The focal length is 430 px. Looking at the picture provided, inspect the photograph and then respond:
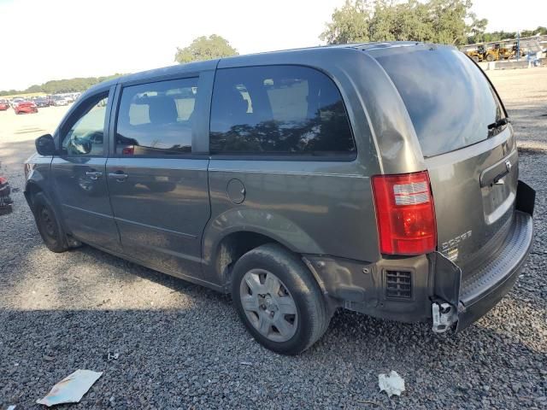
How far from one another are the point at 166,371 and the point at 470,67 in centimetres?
284

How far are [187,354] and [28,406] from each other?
98 centimetres

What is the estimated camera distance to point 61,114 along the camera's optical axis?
36.9 meters

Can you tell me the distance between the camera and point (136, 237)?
3701 millimetres

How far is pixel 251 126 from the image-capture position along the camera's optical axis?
2760 millimetres

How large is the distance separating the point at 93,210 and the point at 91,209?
53 millimetres

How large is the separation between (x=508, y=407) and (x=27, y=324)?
3.51 meters

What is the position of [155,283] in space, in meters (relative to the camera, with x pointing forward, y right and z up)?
(4.11, -1.11, -0.74)

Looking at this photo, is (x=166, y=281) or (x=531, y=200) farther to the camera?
(x=166, y=281)

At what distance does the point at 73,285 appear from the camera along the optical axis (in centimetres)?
423

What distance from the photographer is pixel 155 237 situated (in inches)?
138

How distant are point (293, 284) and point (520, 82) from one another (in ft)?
80.6

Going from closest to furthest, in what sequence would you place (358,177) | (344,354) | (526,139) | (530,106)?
(358,177)
(344,354)
(526,139)
(530,106)

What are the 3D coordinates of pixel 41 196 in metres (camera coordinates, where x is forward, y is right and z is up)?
(4.86, -2.60, 0.09)

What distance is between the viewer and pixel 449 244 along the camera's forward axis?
2275 mm

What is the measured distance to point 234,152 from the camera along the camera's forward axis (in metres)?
2.83

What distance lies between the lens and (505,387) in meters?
2.38

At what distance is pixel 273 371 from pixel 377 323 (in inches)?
33.6

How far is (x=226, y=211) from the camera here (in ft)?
9.39

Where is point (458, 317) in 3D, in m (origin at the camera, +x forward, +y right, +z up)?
(2.22, 0.95, -0.58)

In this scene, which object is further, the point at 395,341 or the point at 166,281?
the point at 166,281

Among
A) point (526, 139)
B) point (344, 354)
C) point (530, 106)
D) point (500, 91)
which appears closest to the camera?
point (344, 354)

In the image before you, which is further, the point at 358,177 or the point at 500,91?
the point at 500,91
